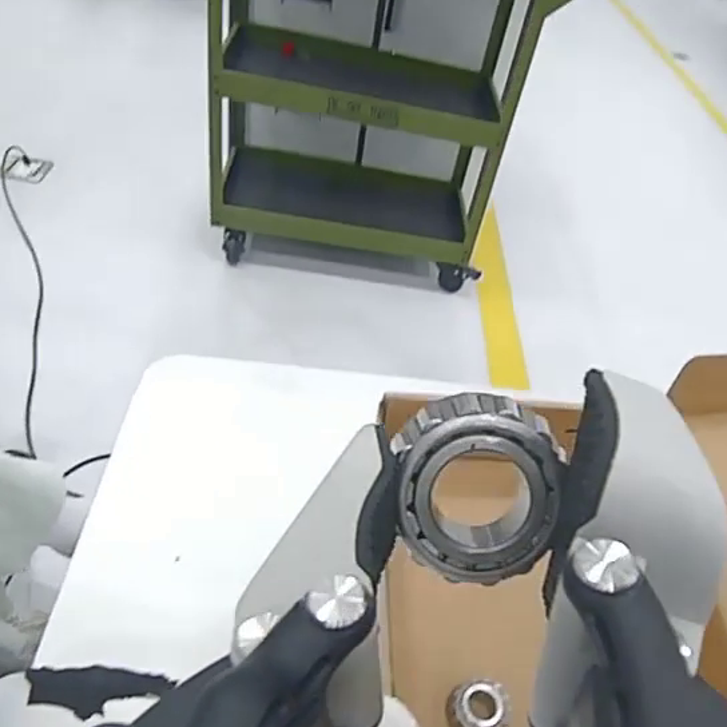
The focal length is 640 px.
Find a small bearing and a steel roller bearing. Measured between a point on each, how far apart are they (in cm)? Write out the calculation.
Small bearing: pixel (479, 711), depth ≈ 39.4 cm
Steel roller bearing: pixel (473, 422), depth ≈ 12.1 cm
Gap across the image ≈ 17.6 cm
Depth gap = 39.4 - 12.1 = 27.3 cm
Straight-line distance = √(gap across the image² + depth gap²) = √(17.6² + 27.3²) = 32.5 cm
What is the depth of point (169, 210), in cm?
163.4
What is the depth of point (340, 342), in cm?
146.2
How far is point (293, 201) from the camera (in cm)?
154.7
